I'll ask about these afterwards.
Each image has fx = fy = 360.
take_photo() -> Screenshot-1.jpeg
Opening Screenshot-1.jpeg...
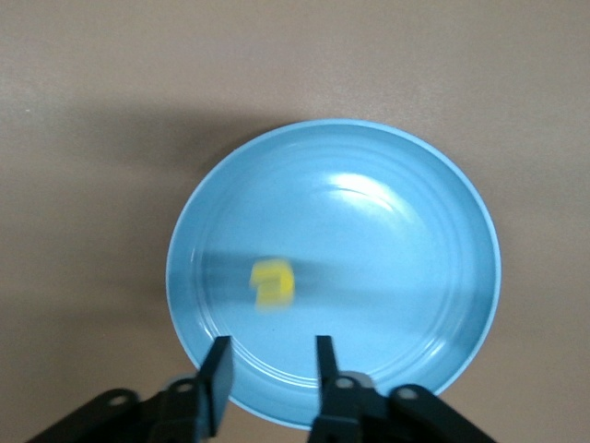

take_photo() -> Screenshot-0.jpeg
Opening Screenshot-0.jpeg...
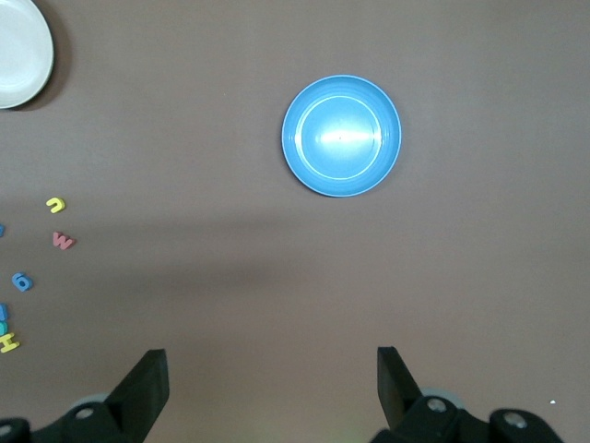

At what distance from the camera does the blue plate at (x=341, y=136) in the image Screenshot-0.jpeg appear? ~59.9 cm
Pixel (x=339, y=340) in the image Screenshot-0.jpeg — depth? ~65.8 cm
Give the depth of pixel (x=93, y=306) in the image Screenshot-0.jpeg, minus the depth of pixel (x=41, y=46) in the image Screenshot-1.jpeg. 45.5 cm
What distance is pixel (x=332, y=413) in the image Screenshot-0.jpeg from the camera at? ~68.1 cm
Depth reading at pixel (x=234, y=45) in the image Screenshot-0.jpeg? ~58.4 cm
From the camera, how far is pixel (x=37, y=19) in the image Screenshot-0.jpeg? ~56.6 cm
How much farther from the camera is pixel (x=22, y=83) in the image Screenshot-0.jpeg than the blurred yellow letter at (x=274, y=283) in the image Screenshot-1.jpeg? 36.7 cm
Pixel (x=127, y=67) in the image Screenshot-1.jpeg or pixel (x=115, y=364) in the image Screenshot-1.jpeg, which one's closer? pixel (x=127, y=67) in the image Screenshot-1.jpeg
